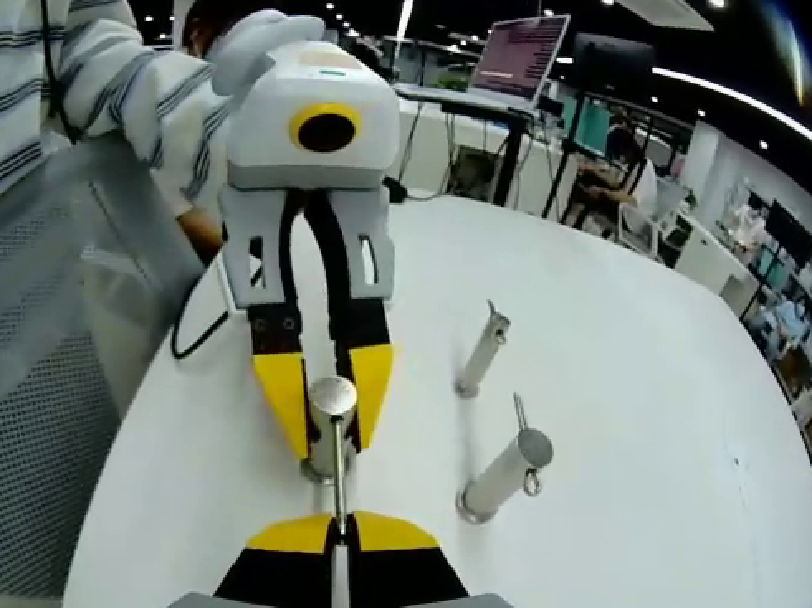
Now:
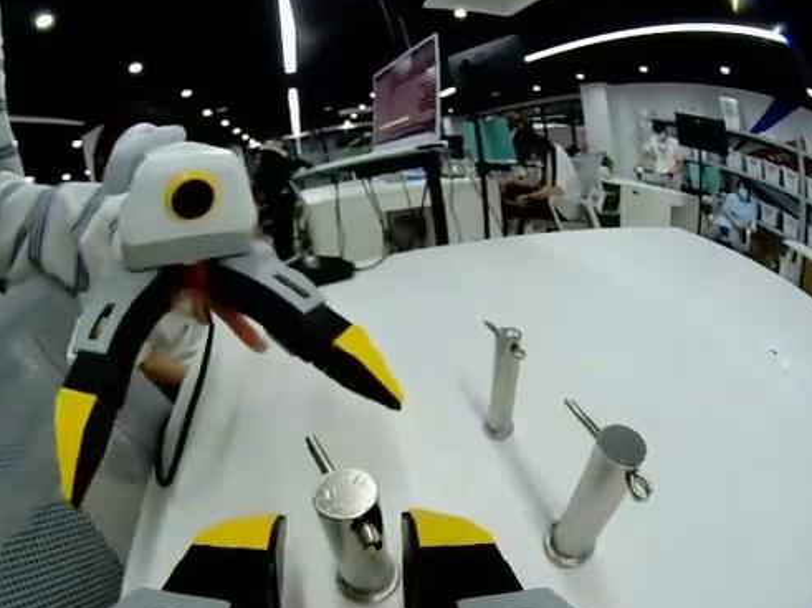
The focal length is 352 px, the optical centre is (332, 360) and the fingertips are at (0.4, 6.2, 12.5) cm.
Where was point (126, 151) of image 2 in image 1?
[248, 44]
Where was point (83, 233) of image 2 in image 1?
[169, 113]
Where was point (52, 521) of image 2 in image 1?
[73, 353]
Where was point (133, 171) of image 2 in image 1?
[254, 74]
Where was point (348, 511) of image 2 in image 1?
[330, 407]
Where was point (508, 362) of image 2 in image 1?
[490, 342]
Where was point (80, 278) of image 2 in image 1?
[157, 156]
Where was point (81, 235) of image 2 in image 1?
[166, 114]
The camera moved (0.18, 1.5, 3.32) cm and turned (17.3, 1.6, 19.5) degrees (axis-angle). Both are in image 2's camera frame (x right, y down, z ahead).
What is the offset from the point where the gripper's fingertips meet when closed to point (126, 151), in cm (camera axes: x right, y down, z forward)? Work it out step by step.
Same point in image 1: (248, 44)
Lens distortion: too large to triangulate
Depth ≈ 13.8 cm
Right of the camera ≈ -10.9 cm
Down from the camera ≈ -11.1 cm
From the fingertips = (right, down, depth) - fingertips = (-10.9, -11.1, 13.8) - (0.4, 6.2, 12.5) = (-11.3, -17.3, 1.3) cm
Between the fingers? no
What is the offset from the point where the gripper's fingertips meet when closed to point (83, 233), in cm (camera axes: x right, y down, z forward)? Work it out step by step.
Same point in image 1: (169, 113)
Lens distortion: too large to triangulate
Depth ≈ 20.8 cm
Right of the camera ≈ -19.1 cm
Down from the camera ≈ -9.7 cm
From the fingertips = (right, down, depth) - fingertips = (-19.1, -9.7, 20.8) - (0.4, 6.2, 12.5) = (-19.5, -15.9, 8.3) cm
Between the fingers? no
